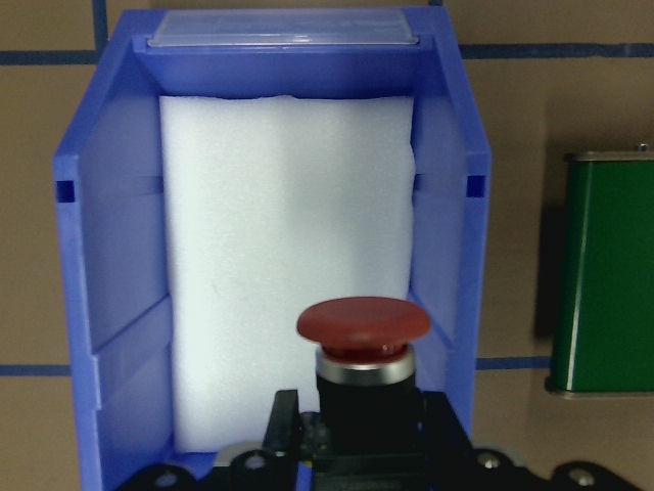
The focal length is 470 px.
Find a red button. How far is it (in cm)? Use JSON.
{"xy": [360, 329], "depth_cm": 15.1}
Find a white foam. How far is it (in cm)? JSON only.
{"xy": [289, 212], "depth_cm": 30.8}
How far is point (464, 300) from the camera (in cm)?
23.0
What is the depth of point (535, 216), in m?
0.352
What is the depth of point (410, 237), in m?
0.312
